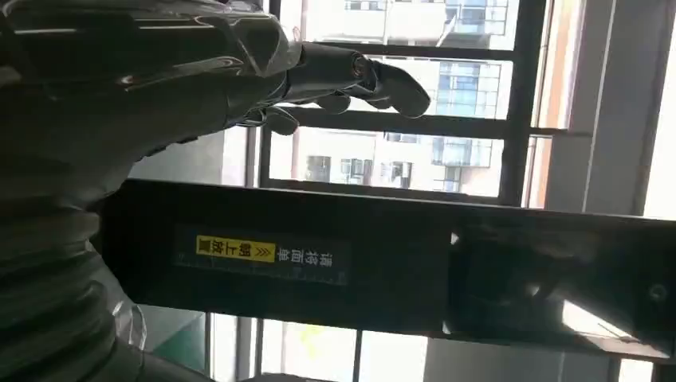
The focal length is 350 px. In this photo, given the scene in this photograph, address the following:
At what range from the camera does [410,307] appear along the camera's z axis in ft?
1.264

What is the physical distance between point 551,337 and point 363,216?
0.235 metres

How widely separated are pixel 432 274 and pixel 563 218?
14.6 cm

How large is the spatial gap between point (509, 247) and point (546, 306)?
2.89 inches

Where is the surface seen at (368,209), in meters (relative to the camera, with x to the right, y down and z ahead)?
(0.035, 0.018, 0.382)

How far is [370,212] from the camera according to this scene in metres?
0.382

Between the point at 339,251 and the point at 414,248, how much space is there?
3.28 inches

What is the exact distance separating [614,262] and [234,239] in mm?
403

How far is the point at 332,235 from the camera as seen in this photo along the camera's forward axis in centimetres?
38.8

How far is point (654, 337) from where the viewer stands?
0.343m

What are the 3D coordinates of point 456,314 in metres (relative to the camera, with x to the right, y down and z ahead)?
(0.131, 0.134, 0.379)

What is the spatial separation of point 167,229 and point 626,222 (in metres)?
0.496

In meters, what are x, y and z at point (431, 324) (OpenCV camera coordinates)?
(0.106, 0.146, 0.384)

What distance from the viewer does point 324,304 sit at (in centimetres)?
39.7

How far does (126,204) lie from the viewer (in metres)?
0.414

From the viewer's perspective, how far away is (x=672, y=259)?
338mm

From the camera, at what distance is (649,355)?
34.1 cm

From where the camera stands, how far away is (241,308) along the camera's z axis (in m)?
0.409
